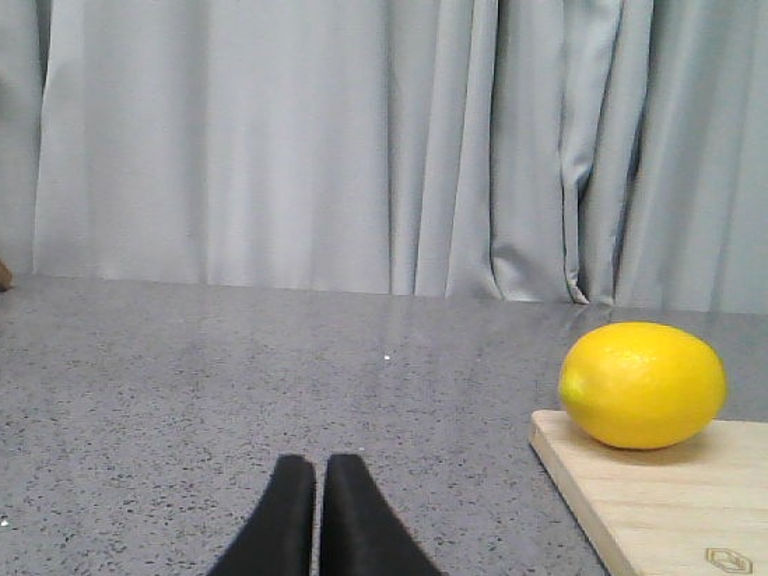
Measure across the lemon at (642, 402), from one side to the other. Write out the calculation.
Real size: about 6.6 cm
Opposite edges: (642, 322), (642, 449)
Apparent size = 449 - 322 = 127 px
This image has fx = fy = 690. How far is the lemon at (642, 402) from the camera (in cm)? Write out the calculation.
Distance = focal length * real size / apparent size = 690 * 6.6 / 127 = 35.9 cm
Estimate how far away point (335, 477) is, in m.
0.102
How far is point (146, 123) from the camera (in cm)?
68.8
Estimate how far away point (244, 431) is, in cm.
40.4
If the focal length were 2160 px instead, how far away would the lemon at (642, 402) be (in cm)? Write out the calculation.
Distance = focal length * real size / apparent size = 2160 * 6.6 / 127 = 112.3 cm
